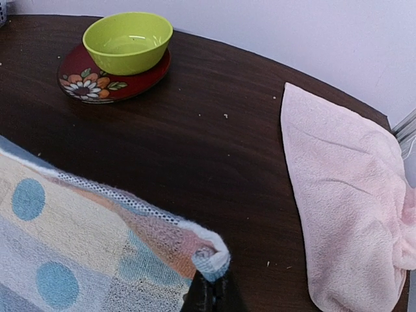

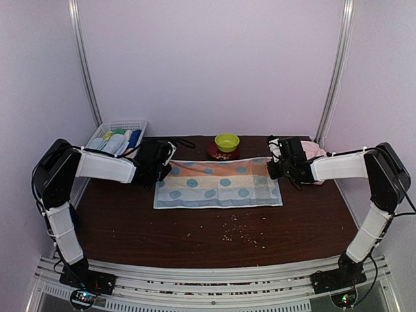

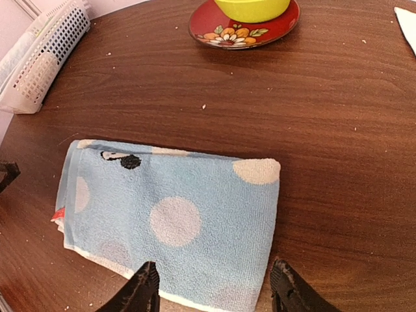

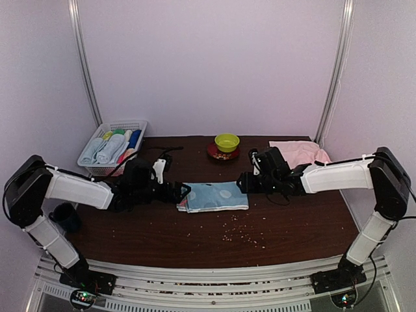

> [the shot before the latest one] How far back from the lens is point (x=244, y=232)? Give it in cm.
15.9 centimetres
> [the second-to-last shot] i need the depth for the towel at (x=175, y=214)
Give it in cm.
18.3 centimetres
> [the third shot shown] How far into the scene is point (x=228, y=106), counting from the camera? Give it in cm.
22.9 centimetres
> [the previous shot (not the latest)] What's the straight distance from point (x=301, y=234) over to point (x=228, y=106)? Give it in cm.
14.5 centimetres
